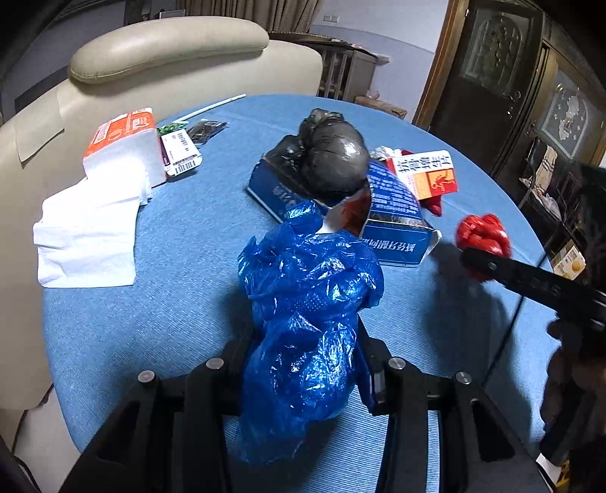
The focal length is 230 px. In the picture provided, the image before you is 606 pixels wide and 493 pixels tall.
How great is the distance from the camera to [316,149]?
0.497 feet

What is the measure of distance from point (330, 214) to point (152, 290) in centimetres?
14.8

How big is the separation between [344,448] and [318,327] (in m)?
0.087

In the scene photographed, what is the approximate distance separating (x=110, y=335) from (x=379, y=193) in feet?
0.748

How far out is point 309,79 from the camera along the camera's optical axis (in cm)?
68.1

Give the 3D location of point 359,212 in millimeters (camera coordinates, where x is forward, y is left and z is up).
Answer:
(191, -48, 41)

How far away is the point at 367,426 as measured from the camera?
11.1cm

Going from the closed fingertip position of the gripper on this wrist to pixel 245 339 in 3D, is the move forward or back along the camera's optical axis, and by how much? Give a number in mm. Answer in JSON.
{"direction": "back", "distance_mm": 38}

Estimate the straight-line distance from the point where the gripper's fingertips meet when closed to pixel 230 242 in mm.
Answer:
94

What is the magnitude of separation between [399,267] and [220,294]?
150 mm

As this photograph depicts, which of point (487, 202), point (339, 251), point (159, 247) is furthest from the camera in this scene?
point (487, 202)

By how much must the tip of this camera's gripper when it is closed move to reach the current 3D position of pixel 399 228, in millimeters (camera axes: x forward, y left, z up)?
(43, -77, 59)

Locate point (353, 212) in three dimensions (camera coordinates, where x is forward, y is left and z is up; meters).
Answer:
(0.192, -0.043, 0.040)

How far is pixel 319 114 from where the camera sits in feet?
0.625

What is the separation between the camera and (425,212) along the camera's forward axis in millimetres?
256

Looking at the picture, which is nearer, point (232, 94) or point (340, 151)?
point (340, 151)

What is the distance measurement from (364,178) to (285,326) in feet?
0.413

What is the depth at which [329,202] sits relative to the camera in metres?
0.173

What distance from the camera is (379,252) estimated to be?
0.606ft

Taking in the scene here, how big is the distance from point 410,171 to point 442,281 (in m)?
0.110

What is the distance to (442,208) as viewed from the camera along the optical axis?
27.2cm

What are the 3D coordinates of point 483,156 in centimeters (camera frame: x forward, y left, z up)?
(132.6, -147.6, 84.6)

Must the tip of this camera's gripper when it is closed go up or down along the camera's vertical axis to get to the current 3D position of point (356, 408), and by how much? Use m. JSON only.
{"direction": "down", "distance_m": 0.055}

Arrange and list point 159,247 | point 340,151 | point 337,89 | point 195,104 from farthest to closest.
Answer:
point 337,89, point 195,104, point 159,247, point 340,151

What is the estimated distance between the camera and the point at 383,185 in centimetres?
16.9

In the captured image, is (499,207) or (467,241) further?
(499,207)
